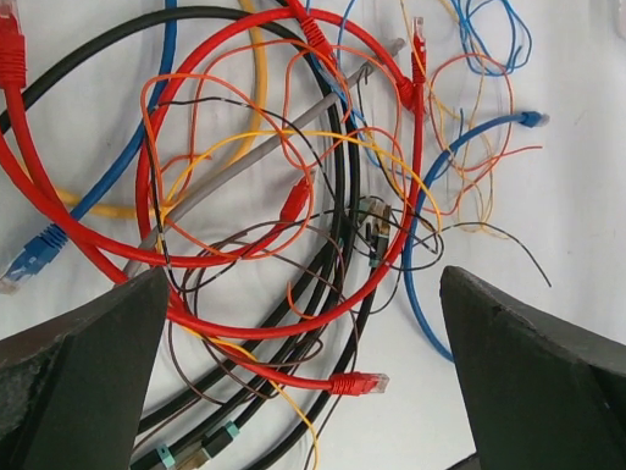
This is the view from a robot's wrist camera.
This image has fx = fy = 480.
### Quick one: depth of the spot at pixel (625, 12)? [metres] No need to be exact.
Approximately 0.52 m.

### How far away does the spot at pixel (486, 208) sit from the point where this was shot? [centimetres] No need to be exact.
Estimated at 42 cm.

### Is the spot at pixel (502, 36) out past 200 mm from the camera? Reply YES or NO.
YES.

